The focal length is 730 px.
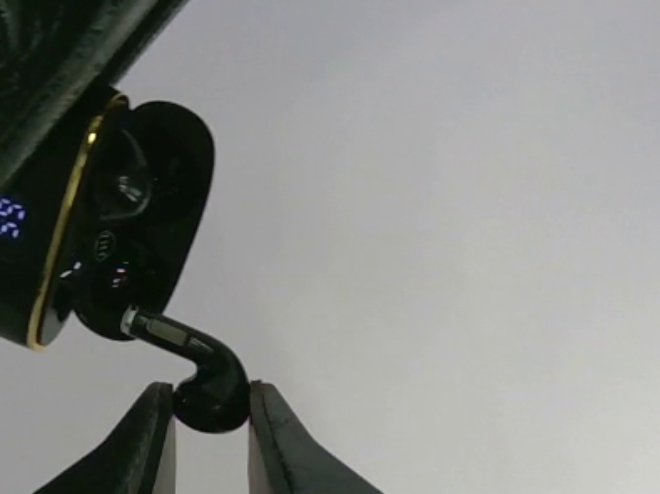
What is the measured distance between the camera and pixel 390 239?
0.691 meters

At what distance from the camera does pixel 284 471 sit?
9.3 centimetres

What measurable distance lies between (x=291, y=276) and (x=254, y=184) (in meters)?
0.092

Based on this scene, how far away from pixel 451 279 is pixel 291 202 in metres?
0.166

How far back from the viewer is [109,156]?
0.404 ft

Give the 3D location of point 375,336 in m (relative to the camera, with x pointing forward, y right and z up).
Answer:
(0.678, 0.039, -0.083)

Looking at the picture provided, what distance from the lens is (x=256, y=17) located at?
2.280ft

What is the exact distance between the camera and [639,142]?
750 millimetres

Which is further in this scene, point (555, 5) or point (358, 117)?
point (555, 5)

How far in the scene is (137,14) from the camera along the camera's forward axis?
0.107m

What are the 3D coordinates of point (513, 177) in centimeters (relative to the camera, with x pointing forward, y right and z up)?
(72.2, 16.8, 6.3)

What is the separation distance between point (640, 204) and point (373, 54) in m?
0.291

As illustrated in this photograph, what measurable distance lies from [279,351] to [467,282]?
0.187 meters

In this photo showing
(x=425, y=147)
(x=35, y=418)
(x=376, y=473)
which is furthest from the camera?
(x=425, y=147)

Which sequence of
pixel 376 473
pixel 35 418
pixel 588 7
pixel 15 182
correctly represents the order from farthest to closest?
pixel 588 7 → pixel 376 473 → pixel 35 418 → pixel 15 182

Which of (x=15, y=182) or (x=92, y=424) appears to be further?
(x=92, y=424)

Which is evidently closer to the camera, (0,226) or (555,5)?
(0,226)

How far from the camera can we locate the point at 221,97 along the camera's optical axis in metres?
0.679

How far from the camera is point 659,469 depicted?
71.8cm

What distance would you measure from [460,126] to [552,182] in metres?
0.102

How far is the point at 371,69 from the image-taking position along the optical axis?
70.9 centimetres

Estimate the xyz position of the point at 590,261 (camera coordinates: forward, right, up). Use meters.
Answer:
(0.727, 0.241, -0.015)

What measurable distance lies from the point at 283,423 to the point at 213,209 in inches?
22.12
